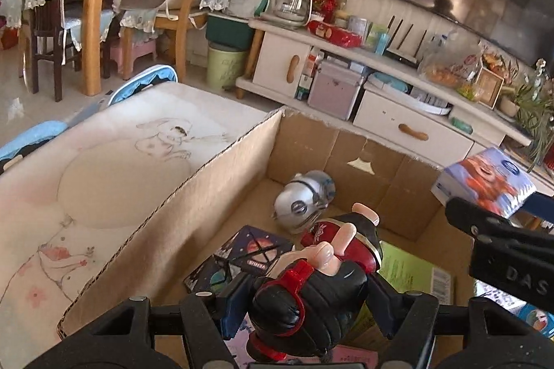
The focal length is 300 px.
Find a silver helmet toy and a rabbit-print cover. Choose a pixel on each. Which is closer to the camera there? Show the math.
Silver helmet toy: pixel (302, 203), depth ≈ 26.8 cm
Rabbit-print cover: pixel (121, 175), depth ≈ 29.5 cm
Comparison: 26.8 < 29.5
Closer: silver helmet toy
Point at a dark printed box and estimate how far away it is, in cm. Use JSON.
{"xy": [244, 261], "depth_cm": 19.8}
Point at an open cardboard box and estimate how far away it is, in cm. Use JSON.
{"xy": [194, 199], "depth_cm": 19.6}
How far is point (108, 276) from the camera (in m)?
0.127
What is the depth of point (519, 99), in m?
1.128
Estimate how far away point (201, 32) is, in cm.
150.3
